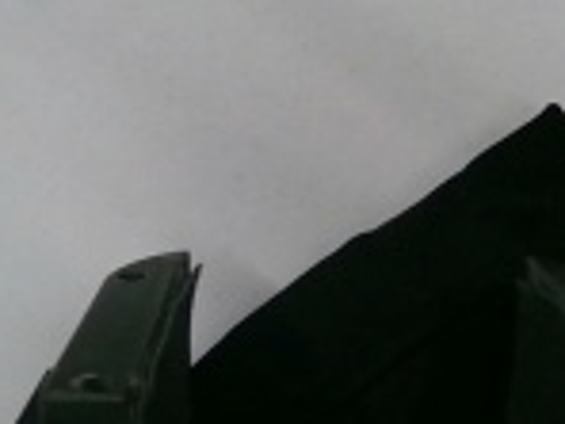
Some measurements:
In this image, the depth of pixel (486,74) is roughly 13.8 cm.
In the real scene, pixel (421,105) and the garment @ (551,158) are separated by 2.8 cm, point to point.
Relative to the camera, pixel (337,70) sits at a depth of 14.0 cm.
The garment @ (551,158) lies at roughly 11.3 cm from the camera.
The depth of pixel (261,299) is 10.9 cm.
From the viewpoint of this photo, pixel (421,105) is 13.5 cm away.
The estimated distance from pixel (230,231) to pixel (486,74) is 5.0 cm.
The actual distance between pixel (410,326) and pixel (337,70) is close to 5.7 cm.
